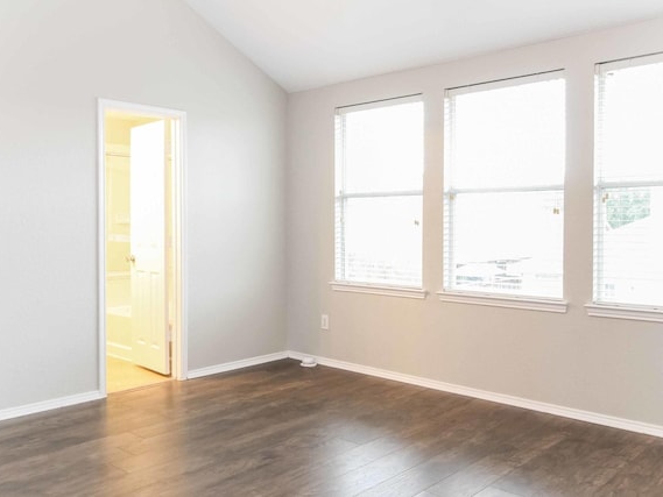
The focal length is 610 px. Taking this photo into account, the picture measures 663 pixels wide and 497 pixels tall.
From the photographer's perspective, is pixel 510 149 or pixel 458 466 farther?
pixel 510 149

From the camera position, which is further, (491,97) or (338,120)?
(338,120)

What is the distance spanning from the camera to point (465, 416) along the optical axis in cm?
384

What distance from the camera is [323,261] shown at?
5.23 m

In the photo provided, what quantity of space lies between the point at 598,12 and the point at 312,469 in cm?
296

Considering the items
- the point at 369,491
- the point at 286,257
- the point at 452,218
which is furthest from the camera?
the point at 286,257

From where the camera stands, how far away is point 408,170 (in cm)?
465

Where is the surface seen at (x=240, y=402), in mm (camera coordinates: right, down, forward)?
(-616, 1043, 4144)

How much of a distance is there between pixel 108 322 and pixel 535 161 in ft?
13.2

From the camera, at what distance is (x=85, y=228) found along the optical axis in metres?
4.08

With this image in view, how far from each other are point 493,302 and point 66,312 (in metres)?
2.84

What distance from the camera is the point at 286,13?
436 centimetres

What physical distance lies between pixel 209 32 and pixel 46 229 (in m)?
2.00

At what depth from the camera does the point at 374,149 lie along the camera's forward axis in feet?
16.1

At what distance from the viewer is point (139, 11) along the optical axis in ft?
14.2

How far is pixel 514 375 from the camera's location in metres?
4.07

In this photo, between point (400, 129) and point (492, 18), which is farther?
point (400, 129)

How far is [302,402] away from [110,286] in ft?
9.40

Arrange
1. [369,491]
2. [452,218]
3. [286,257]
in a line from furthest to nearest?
1. [286,257]
2. [452,218]
3. [369,491]

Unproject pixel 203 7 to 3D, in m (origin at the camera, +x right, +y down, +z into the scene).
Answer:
(-0.96, -1.81, 4.59)

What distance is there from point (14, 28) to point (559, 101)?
133 inches

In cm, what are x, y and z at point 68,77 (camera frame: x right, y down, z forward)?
(-171, -111, 396)

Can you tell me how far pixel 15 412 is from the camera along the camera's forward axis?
3.76 metres
